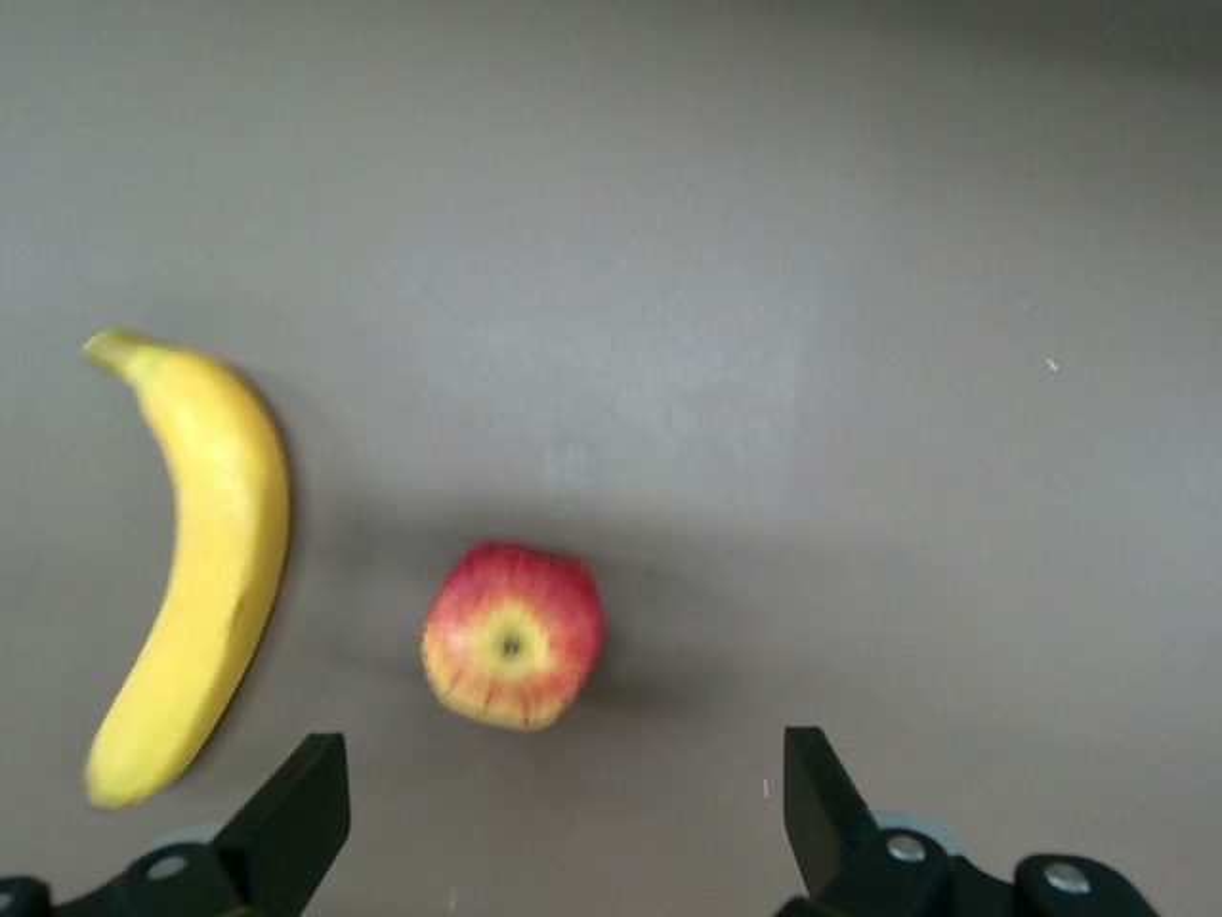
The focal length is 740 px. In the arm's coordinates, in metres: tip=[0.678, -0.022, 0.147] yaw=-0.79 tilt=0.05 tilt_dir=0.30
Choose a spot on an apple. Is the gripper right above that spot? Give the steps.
Apple: pixel (516, 625)
Where the gripper would land: (582, 626)
Gap right in the picture ~ -0.024 m
Gap up in the picture ~ 0.001 m
Picture right, in the arm's axes = (cos(yaw), sin(yaw)) = (cos(-0.79), sin(-0.79)) = (0.704, -0.710)
Picture up, in the arm's axes = (-sin(yaw), cos(yaw)) = (0.710, 0.704)
Move = gap right * picture right + gap up * picture up = -0.024 * (0.704, -0.710) + 0.001 * (0.710, 0.704) = (-0.016, 0.018) m
Goal = tip + move = (0.678, -0.022) + (-0.016, 0.018) = (0.662, -0.004) m
Length of the move = sqrt((-0.016)**2 + 0.018**2) = 0.024 m
Lined up (within 0.02 m)? 0.024 >= 0.02, so no
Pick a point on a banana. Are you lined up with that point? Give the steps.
Banana: pixel (214, 428)
Where the gripper would land: (582, 626)
Gap right in the picture ~ -0.143 m
Gap up in the picture ~ 0.073 m
Picture right, in the arm's axes = (cos(yaw), sin(yaw)) = (cos(-0.79), sin(-0.79)) = (0.704, -0.710)
Picture up, in the arm's axes = (-sin(yaw), cos(yaw)) = (0.710, 0.704)
Move = gap right * picture right + gap up * picture up = -0.143 * (0.704, -0.710) + 0.073 * (0.710, 0.704) = (-0.049, 0.153) m
Goal = tip + move = (0.678, -0.022) + (-0.049, 0.153) = (0.629, 0.131) m
Length of the move = sqrt((-0.049)**2 + 0.153**2) = 0.161 m
Lined up (within 0.02 m)? 0.161 >= 0.02, so no
